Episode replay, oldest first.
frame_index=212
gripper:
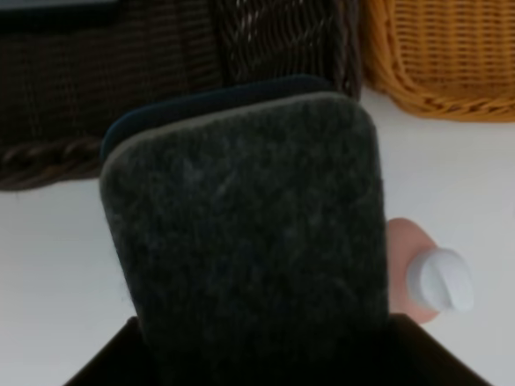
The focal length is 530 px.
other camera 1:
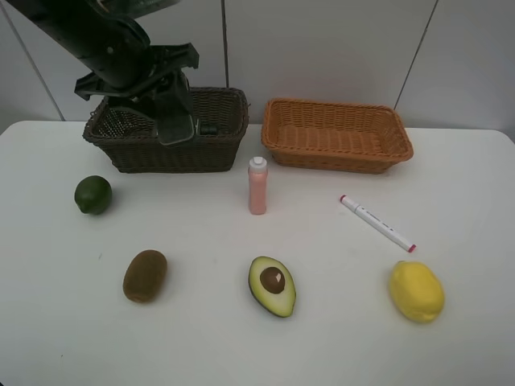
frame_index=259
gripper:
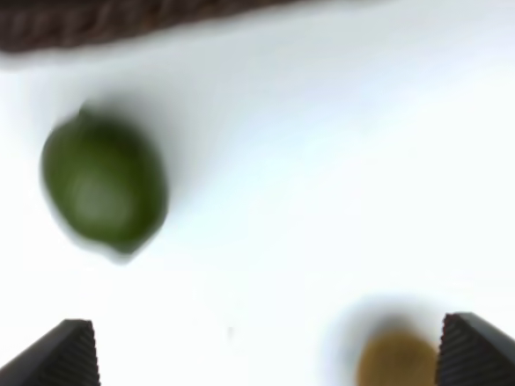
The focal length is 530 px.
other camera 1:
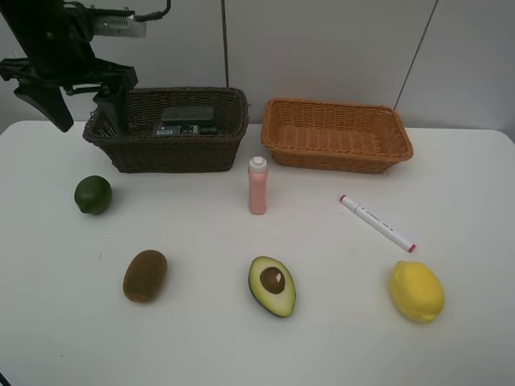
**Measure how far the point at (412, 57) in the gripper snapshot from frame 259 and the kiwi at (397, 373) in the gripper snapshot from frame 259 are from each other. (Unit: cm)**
The distance is about 17.7 centimetres.

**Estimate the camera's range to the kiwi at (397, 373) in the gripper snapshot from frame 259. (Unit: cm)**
About 30.7 centimetres from the camera.

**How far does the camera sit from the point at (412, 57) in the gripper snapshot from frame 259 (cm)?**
Looks like 29.0 centimetres.

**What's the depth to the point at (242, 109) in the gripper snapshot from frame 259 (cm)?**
29.3 centimetres from the camera.

